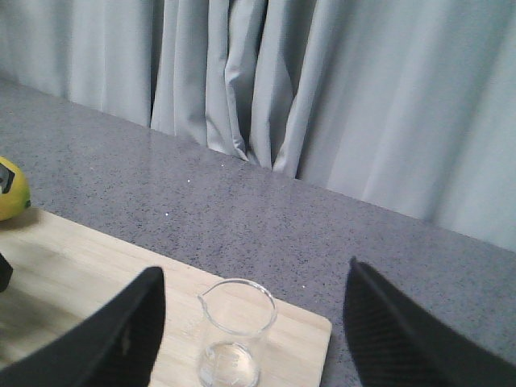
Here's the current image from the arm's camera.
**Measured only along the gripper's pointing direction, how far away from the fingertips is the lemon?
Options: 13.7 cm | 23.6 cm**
23.6 cm

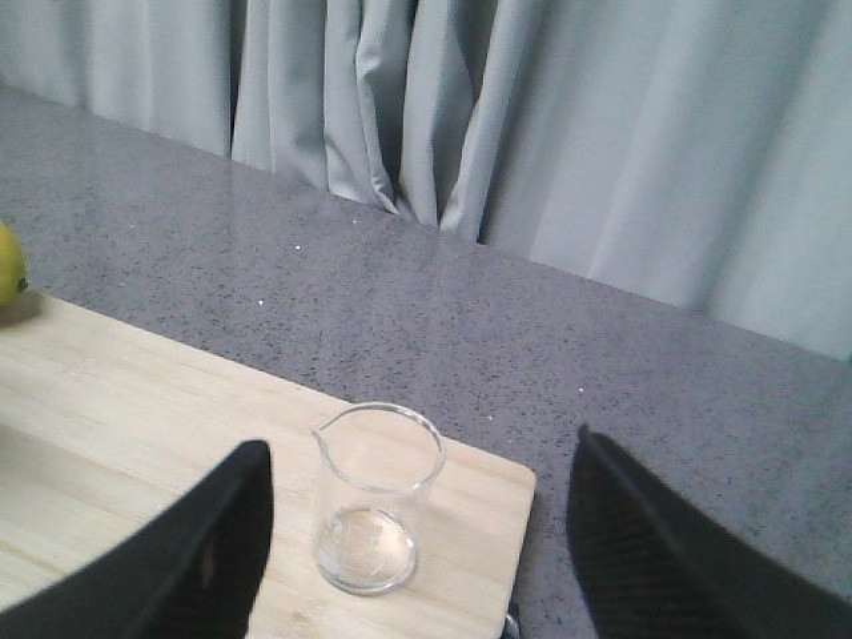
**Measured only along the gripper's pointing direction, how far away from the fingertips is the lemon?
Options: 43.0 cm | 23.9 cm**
23.9 cm

